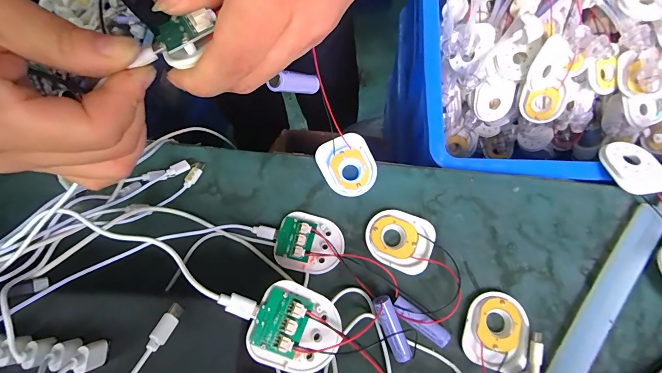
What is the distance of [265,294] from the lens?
210 millimetres

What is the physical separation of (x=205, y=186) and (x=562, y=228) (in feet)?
1.073

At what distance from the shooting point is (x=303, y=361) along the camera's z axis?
0.207 m

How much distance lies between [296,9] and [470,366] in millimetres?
278

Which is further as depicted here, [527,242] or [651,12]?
[651,12]

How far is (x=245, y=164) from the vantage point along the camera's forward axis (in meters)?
0.314

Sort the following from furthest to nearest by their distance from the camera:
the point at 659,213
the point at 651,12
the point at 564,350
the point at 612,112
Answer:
1. the point at 612,112
2. the point at 651,12
3. the point at 659,213
4. the point at 564,350

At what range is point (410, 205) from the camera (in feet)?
1.004

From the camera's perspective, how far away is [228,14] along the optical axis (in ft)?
0.382

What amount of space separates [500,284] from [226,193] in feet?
0.833

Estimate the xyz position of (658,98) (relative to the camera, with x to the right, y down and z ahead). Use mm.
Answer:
(398, -107, 405)

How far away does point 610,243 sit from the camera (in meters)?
0.293

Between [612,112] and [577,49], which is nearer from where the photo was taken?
[577,49]

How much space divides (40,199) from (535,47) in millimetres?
525

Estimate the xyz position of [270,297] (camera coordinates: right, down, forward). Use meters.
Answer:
(-0.038, 0.069, 0.208)

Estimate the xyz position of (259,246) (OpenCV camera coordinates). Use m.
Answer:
(-0.062, 0.052, 0.288)

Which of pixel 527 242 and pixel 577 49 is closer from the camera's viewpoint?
pixel 527 242

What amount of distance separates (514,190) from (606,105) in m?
0.265

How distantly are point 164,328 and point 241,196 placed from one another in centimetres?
13.7

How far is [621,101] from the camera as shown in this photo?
1.401 feet

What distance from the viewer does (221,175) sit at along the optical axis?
1.021 ft

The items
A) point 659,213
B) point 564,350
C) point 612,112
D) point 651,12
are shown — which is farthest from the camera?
point 612,112

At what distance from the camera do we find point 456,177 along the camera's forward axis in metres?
0.315
